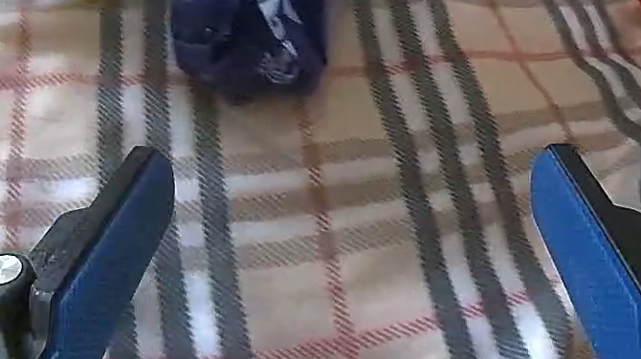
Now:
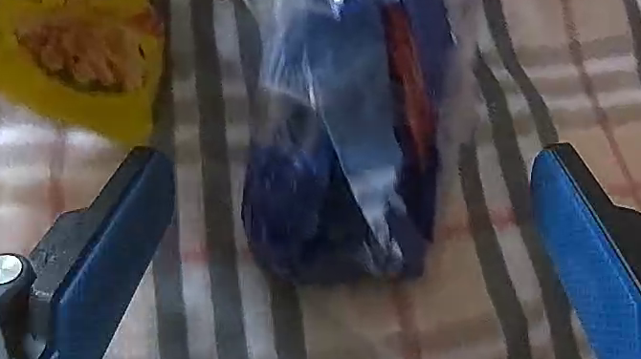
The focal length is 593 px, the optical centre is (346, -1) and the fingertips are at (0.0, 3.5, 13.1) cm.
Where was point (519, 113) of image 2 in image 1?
out of view
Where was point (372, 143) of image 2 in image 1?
out of view
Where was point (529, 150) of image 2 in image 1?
[419, 13]
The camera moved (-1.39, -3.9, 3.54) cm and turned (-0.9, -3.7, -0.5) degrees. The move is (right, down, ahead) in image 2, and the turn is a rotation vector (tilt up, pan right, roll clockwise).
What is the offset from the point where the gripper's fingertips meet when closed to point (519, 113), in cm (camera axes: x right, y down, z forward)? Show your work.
Match in image 1: out of view, so can't triangulate
Estimated depth ≈ 15.9 cm
Right of the camera ≈ 4.9 cm
Down from the camera ≈ 3.2 cm
Offset = (right, down, depth) − fingertips = (4.9, 3.2, 15.9) − (0.0, 3.5, 13.1) = (4.9, -0.3, 2.8) cm
Between the fingers? no
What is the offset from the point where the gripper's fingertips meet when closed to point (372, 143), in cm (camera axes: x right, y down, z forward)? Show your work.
Match in image 1: out of view, so can't triangulate
Estimated depth ≈ 10.9 cm
Right of the camera = (x − centre x) × depth / focal length = (372 − 346) × 10.9 / 593 = 0.5 cm
Down from the camera = (y − centre y) × depth / focal length = (143 − (-1)) × 10.9 / 593 = 2.6 cm
Offset = (right, down, depth) − fingertips = (0.5, 2.6, 10.9) − (0.0, 3.5, 13.1) = (0.5, -0.9, -2.2) cm
Between the fingers? maybe
